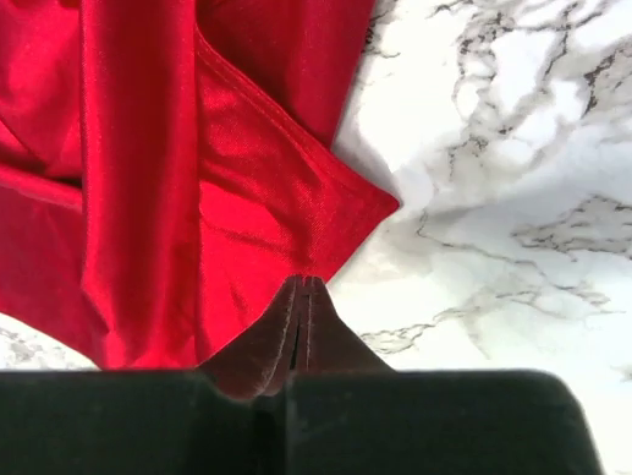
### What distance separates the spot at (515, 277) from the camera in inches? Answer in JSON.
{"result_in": 6.1}

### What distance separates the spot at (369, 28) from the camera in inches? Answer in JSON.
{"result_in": 5.5}

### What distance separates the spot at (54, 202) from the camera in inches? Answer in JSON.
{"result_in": 9.7}

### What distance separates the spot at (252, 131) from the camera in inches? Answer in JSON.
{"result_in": 6.7}

